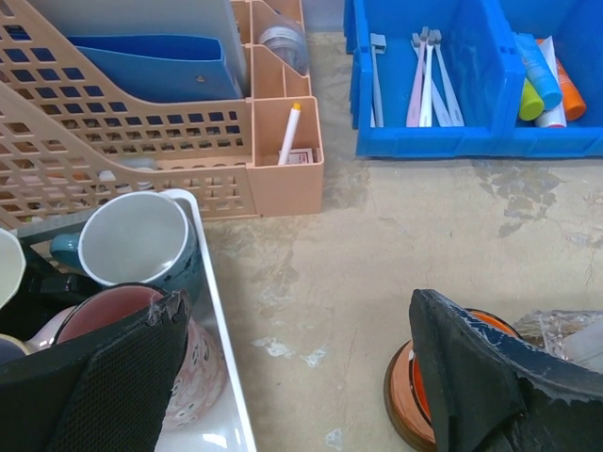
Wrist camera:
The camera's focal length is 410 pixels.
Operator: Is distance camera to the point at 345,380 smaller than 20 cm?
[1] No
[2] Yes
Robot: 1
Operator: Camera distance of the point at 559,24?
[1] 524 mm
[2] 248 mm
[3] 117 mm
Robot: 1
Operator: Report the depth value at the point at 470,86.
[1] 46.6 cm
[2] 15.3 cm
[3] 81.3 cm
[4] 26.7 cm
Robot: 1
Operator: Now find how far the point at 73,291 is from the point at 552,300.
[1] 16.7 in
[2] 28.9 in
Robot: 1
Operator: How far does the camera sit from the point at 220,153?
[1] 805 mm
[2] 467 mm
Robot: 2
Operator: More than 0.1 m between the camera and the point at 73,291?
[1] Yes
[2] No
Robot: 1
